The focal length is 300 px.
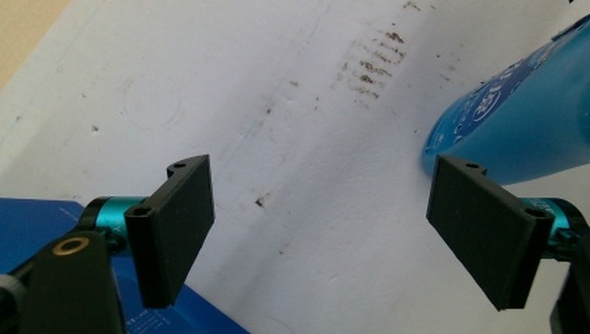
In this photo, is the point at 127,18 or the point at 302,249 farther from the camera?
the point at 127,18

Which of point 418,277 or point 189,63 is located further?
point 189,63

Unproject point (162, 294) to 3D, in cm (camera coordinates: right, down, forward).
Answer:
(-3.3, 3.1, 7.4)

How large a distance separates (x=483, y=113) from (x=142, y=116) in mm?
253

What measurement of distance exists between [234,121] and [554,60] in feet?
0.674

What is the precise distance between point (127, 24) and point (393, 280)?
1.035 feet

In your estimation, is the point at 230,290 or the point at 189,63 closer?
the point at 230,290

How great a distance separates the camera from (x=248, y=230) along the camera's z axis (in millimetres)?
242

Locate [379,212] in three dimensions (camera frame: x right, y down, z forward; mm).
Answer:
(67, 36, 241)

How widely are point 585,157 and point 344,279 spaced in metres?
0.165

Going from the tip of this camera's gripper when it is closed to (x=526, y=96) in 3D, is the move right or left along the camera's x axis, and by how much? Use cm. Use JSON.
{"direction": "right", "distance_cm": 9.7}

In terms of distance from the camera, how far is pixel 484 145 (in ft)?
0.541

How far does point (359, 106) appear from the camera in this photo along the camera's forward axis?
0.252 m

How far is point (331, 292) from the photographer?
234 mm

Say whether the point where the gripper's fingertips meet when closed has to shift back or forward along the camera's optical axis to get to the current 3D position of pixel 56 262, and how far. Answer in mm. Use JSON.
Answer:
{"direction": "back", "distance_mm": 55}

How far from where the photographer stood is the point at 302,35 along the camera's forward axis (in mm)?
262

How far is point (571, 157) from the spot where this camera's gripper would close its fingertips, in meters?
0.109

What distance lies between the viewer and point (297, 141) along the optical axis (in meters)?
0.250

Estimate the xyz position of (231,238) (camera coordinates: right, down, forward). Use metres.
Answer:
(-0.051, 0.057, 0.242)

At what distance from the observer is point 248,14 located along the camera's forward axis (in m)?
0.266

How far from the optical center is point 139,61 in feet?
0.867

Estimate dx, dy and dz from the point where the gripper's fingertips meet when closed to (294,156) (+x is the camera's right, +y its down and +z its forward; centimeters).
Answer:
(-1.0, -1.6, 13.5)

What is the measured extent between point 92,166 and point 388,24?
281 mm

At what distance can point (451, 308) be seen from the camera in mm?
230

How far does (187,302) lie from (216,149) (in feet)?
0.387
